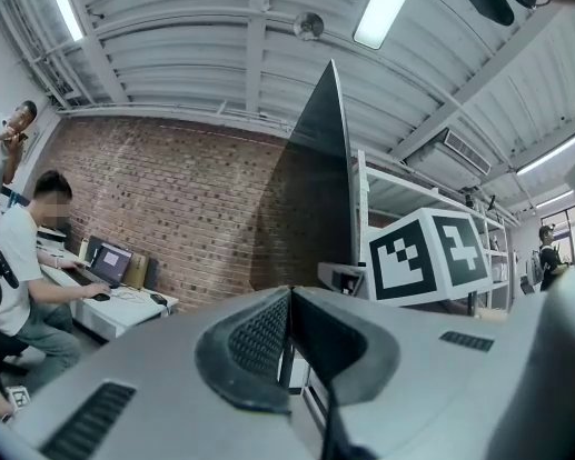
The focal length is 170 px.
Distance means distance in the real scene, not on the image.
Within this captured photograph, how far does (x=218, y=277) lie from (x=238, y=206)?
655mm

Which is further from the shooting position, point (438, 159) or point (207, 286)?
point (438, 159)

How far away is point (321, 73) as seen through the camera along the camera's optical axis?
1195 millimetres

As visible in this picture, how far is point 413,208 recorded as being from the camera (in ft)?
4.89

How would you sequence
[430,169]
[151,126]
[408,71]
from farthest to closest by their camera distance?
[430,169] > [151,126] > [408,71]

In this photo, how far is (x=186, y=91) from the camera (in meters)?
1.48

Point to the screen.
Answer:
[315,192]

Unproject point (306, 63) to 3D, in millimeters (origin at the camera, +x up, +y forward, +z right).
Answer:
(1544, 1114, 182)

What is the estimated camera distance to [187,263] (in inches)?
52.31

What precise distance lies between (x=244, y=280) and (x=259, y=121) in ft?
5.17

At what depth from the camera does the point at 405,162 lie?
1.96 metres

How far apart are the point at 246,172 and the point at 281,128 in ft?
2.02

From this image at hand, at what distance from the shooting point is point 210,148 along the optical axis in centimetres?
154.8

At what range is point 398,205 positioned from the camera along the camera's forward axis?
147.3 cm

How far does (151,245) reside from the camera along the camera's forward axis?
4.208 ft

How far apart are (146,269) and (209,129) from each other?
1.56m

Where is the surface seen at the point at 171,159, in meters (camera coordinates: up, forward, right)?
(0.706, 1.446, -1.218)

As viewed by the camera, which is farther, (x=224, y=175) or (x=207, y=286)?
(x=224, y=175)
